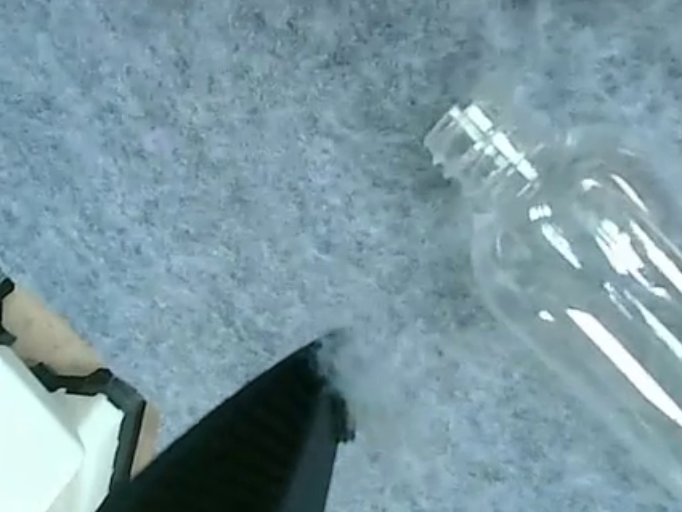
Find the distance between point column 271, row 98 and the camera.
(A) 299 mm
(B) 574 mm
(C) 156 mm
(C)
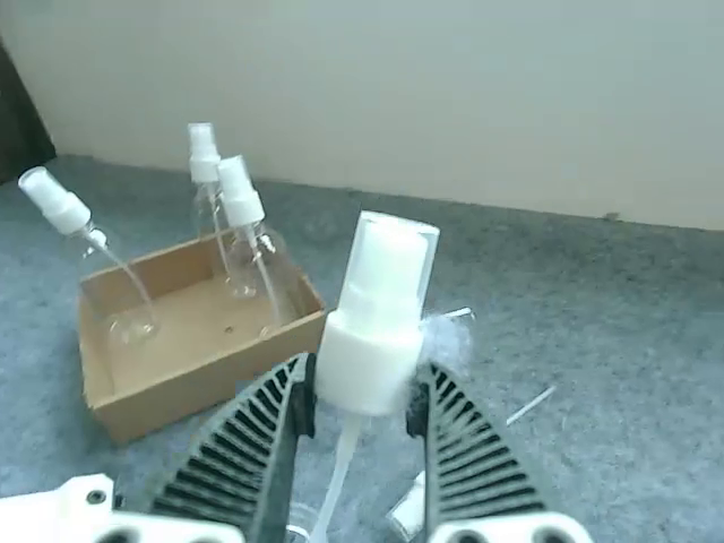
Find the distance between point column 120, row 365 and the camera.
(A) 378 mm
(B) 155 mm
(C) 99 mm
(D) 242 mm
(A)
